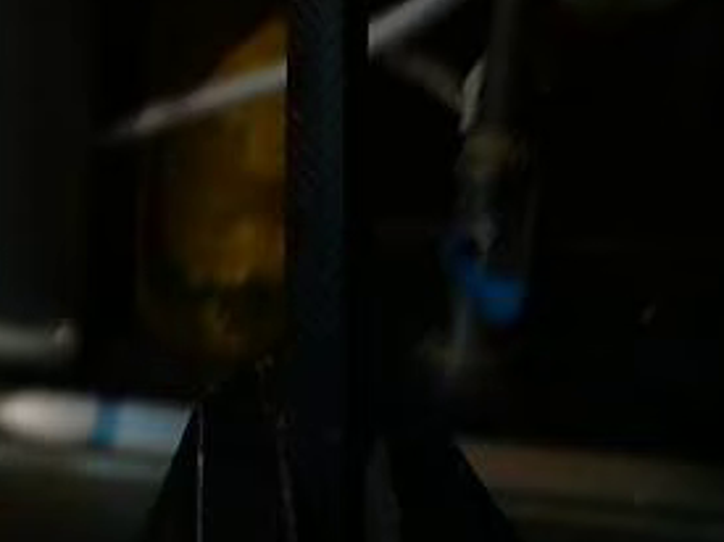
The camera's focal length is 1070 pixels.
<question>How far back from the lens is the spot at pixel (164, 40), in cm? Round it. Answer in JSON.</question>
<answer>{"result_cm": 49}</answer>
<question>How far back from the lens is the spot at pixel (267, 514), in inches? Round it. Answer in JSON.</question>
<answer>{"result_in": 3}</answer>
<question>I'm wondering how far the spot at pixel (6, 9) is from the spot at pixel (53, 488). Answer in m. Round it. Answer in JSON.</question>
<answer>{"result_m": 0.21}</answer>
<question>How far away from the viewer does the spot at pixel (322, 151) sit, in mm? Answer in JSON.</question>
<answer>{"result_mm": 82}</answer>
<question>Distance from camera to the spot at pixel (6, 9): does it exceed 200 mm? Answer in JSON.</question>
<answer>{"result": true}</answer>
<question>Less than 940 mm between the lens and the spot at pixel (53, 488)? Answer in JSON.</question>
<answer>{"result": true}</answer>
